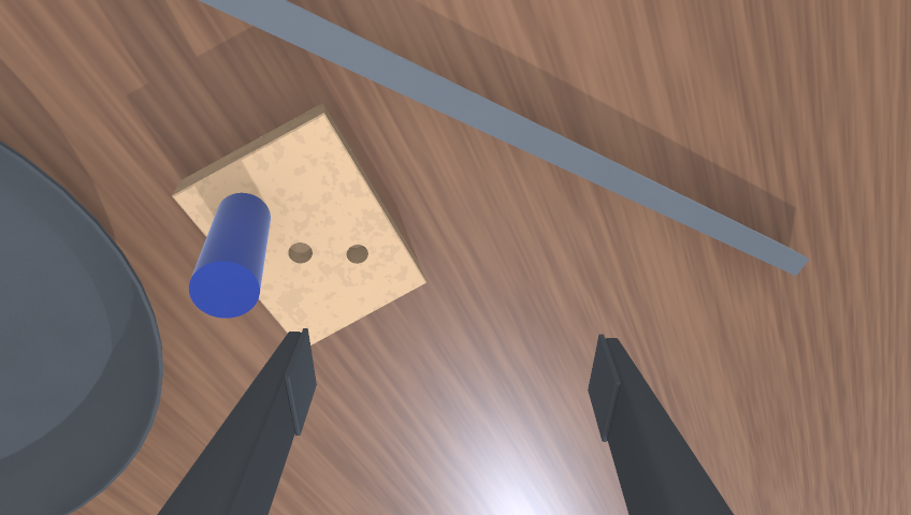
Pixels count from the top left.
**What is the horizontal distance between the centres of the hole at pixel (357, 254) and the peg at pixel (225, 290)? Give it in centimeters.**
4 centimetres

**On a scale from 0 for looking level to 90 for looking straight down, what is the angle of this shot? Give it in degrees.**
59°

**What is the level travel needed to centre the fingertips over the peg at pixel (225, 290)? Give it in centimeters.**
5 centimetres

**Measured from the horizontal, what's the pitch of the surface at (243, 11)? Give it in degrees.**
0°

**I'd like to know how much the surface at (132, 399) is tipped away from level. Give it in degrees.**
29°

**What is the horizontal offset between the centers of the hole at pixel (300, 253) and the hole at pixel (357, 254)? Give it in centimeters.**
2 centimetres

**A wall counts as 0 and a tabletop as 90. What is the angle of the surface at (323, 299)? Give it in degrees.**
90°

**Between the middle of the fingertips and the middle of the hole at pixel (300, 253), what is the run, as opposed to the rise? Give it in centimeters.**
4 centimetres

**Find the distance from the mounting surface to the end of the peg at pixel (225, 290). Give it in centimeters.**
5 centimetres

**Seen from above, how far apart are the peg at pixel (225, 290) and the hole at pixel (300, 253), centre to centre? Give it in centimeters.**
2 centimetres

